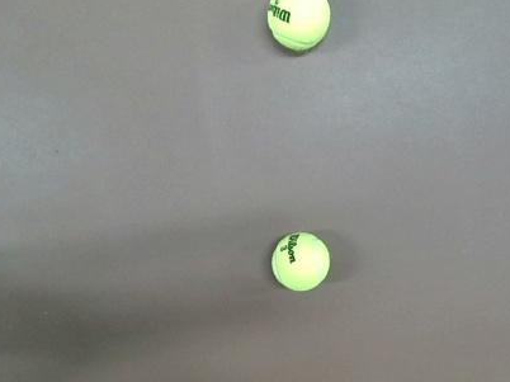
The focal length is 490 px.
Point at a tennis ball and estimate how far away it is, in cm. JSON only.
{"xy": [300, 14], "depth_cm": 50.7}
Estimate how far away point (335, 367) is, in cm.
65.2
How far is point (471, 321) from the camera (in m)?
0.638
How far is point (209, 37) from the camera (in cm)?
56.8
